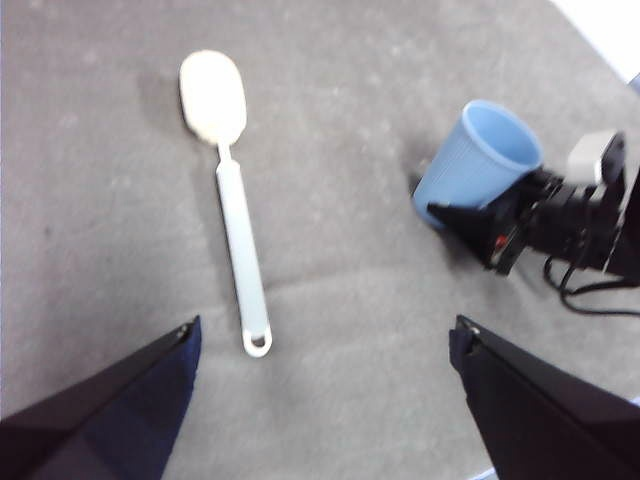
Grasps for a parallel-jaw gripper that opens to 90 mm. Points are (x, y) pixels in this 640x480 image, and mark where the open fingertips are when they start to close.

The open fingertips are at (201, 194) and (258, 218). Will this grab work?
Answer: Yes

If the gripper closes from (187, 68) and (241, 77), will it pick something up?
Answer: No

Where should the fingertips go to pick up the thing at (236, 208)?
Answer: [[191, 173], [256, 179]]

